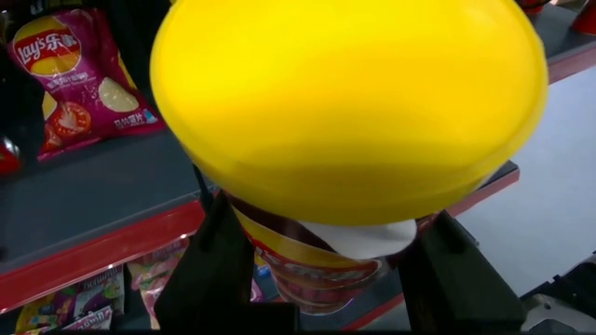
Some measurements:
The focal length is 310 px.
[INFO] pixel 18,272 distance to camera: 29.7 centimetres
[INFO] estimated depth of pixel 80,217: 33.2 centimetres
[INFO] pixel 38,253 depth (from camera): 30.4 centimetres
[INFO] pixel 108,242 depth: 31.4 centimetres
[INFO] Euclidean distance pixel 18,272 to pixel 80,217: 7.1 centimetres
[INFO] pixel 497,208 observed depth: 149.2 centimetres
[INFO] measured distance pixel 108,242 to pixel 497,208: 167.8 centimetres
